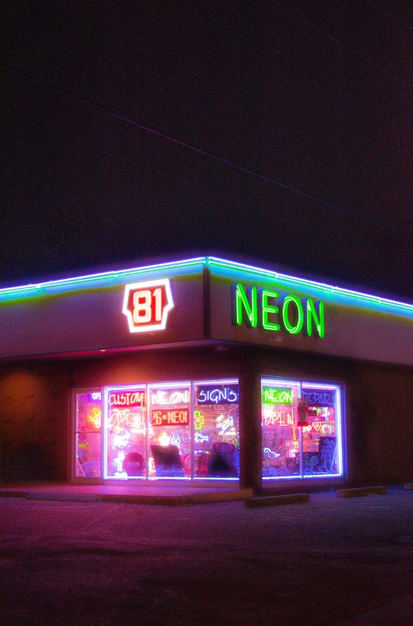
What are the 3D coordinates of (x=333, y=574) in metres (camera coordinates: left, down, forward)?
(-1.53, 3.17, 9.05)

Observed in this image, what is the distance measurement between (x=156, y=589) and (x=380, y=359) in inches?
701

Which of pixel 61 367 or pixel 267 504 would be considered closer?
pixel 267 504

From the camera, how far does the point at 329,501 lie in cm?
1889

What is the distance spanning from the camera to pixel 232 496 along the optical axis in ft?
63.3

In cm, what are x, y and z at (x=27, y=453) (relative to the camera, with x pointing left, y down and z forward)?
(587, 462, 2448)

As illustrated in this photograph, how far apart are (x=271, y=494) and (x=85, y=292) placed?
7.63 metres

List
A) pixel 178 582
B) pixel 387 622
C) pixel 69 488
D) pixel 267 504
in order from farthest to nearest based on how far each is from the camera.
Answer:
pixel 69 488 > pixel 267 504 > pixel 178 582 > pixel 387 622

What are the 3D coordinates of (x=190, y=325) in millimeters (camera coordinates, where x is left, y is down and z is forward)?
(400, 320, 18781)

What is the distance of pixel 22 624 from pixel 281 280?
14.6 meters

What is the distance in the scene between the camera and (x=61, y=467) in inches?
931

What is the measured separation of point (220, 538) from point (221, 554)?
5.27 ft

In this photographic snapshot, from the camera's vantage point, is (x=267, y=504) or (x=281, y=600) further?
(x=267, y=504)

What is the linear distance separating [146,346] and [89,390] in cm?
428

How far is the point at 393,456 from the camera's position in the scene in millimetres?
25844

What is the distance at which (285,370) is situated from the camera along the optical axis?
21.6m

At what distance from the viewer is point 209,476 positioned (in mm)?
20906

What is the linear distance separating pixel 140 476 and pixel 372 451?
802 cm

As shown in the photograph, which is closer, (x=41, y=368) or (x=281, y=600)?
(x=281, y=600)

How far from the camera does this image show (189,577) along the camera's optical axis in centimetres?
886

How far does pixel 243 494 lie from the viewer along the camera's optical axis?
19672mm

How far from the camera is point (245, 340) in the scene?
19.3m

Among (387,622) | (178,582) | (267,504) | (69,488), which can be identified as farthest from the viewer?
(69,488)
